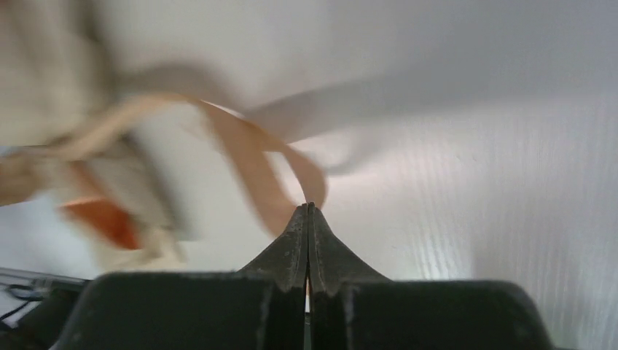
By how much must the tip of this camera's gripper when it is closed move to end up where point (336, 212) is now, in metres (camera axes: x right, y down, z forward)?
(0.019, 0.010, 0.076)

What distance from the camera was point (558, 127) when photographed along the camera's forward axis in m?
0.15

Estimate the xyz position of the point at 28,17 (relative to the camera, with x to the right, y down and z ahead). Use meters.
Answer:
(-0.167, -0.093, 0.184)

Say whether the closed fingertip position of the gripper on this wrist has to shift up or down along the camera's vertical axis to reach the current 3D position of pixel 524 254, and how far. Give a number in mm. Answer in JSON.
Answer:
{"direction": "down", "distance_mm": 31}

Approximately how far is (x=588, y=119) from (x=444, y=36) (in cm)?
7.7

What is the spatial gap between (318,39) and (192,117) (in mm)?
116

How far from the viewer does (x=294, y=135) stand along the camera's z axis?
20.8 centimetres

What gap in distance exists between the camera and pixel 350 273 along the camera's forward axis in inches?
2.91

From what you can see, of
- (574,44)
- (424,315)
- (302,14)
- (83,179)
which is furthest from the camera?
(83,179)

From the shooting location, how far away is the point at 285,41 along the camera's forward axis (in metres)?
0.18

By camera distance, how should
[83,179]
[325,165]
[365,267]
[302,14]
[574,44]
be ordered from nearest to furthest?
[365,267] → [574,44] → [302,14] → [325,165] → [83,179]

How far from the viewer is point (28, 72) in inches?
7.54

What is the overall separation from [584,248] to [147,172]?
31.3 cm

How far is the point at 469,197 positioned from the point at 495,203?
14mm

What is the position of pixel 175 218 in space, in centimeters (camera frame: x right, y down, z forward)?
(-13.1, 4.2, 30.3)

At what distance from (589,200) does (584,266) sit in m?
0.04

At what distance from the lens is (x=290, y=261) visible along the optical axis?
3.25 inches

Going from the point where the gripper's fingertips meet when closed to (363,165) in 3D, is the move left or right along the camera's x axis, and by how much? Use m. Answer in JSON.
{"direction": "right", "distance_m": 0.034}

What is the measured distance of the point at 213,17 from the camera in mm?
189

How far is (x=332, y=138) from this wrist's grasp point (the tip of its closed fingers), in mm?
65

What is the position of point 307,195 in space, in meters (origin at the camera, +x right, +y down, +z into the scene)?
(-0.003, 0.014, 0.226)

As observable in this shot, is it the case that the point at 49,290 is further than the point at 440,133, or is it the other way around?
the point at 49,290

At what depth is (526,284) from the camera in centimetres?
19.6

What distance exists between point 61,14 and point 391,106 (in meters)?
0.21

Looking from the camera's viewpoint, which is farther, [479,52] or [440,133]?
[440,133]

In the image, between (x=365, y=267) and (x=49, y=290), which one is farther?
(x=49, y=290)

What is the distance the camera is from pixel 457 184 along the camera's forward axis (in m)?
0.18
